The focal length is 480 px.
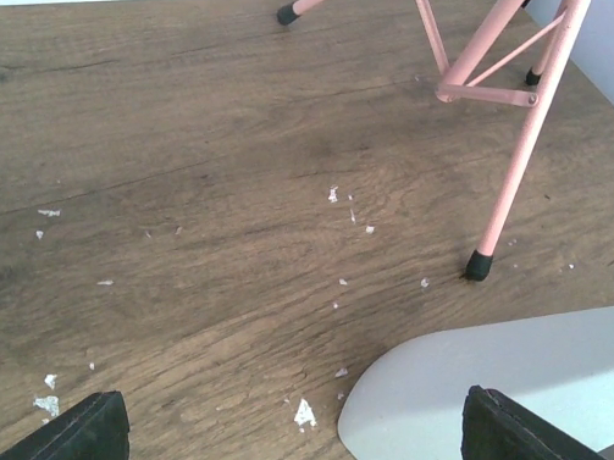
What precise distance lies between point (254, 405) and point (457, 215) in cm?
27.5

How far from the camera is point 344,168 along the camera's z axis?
462 mm

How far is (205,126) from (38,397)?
26.0 centimetres

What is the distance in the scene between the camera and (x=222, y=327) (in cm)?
34.2

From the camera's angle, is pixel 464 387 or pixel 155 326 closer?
pixel 464 387

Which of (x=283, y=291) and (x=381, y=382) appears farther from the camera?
(x=283, y=291)

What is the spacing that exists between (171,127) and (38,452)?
39.0 centimetres

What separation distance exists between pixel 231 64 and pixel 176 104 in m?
0.09

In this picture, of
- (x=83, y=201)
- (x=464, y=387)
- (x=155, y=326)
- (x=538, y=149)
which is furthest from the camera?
(x=538, y=149)

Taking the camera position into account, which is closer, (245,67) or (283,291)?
(283,291)

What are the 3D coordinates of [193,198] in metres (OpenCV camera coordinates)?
(-0.094, -0.026, 0.393)

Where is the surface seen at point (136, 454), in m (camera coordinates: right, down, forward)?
(-0.104, 0.137, 0.283)

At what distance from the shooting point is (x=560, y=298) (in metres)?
0.46

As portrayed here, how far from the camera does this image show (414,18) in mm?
646

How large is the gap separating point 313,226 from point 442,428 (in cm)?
20.8

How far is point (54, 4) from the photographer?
0.46m

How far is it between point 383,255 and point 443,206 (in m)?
0.10

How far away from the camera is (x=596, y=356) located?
194 millimetres

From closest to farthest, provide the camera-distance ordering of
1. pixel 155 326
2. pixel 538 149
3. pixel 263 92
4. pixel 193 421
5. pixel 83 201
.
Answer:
pixel 193 421 < pixel 155 326 < pixel 83 201 < pixel 263 92 < pixel 538 149

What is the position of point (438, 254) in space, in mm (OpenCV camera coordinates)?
(121, 23, 442)

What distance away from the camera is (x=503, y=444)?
76 millimetres

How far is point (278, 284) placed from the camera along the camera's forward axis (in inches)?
14.75

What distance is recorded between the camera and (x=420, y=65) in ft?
1.95
